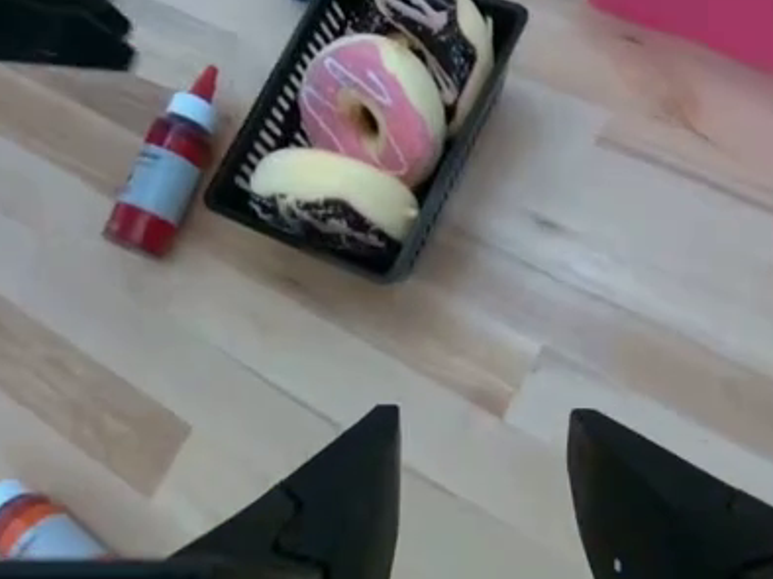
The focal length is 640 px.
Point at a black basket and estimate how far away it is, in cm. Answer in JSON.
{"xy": [271, 132], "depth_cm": 34.2}
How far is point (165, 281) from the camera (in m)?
0.38
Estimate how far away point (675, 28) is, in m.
0.35
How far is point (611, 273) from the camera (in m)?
0.33
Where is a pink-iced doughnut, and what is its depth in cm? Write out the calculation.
Location: (371, 105)
Opposite edges: (307, 74), (443, 130)
Span in the image = sqrt((443 - 307)**2 + (130 - 74)**2) = 147 px
Actual span ~ 7.5 cm
Distance from the camera = focal length * actual span / span in the image = 640 * 7.5 / 147 = 32.7 cm
